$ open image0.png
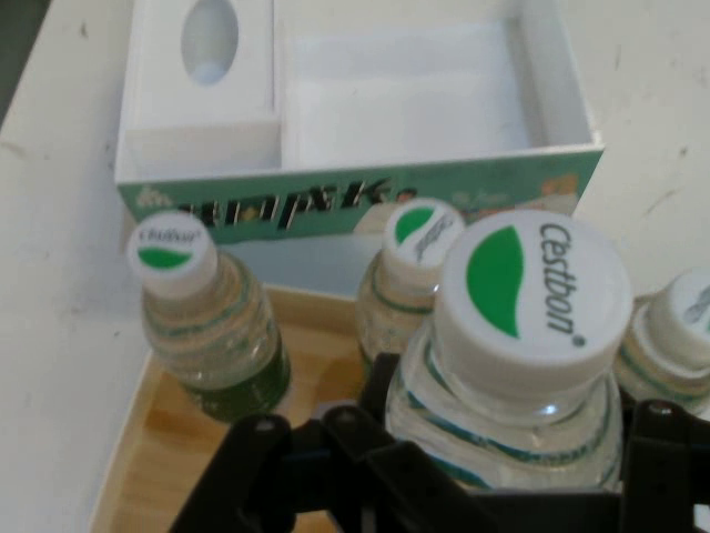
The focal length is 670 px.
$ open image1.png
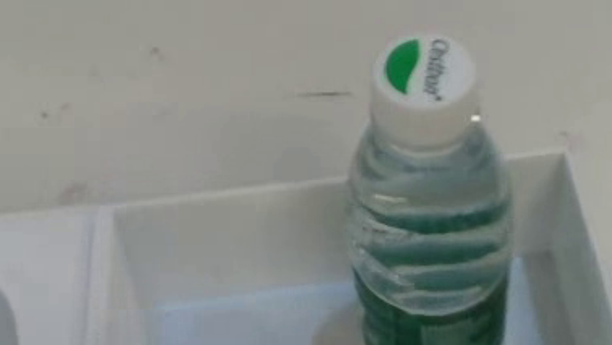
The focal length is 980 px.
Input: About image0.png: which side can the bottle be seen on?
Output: left
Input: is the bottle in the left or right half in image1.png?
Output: right
